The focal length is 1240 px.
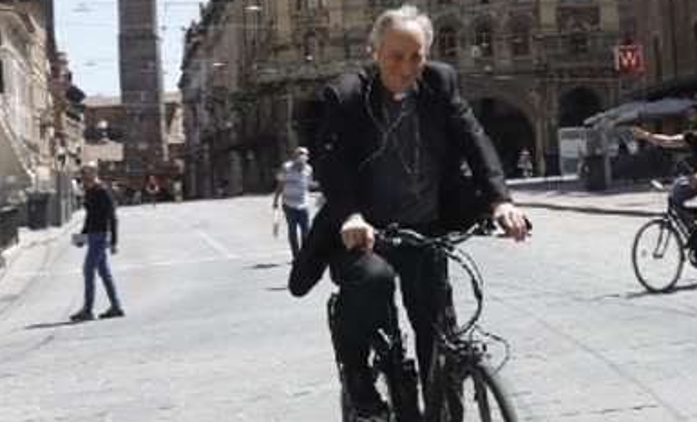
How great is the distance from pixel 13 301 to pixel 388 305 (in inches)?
464

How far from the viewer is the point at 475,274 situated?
13.1ft

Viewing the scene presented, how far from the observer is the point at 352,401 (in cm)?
436

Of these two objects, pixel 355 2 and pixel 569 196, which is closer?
pixel 569 196

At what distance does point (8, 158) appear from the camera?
21510 mm

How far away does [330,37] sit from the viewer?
218ft

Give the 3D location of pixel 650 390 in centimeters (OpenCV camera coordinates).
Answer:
(161, 95, 659)

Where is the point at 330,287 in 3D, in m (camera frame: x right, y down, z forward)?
(-0.20, 0.85, 13.89)

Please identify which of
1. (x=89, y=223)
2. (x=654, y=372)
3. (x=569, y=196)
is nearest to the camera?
(x=654, y=372)

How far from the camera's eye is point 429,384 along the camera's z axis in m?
4.00

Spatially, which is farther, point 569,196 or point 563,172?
point 563,172

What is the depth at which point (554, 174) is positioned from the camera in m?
62.2

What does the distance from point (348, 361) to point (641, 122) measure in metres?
36.6

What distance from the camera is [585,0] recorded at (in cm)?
6785

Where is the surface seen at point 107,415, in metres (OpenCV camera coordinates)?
(-1.33, 1.13, 6.82)

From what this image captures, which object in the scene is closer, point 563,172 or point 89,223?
point 89,223

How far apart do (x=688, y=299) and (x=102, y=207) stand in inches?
233

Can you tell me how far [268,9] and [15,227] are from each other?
154 ft

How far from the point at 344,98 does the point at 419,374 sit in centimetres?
98

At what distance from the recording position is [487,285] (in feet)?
42.1

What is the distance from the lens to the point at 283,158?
67.9m

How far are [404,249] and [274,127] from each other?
66.1 m

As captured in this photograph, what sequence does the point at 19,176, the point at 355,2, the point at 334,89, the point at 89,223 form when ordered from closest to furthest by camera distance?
the point at 334,89
the point at 89,223
the point at 19,176
the point at 355,2
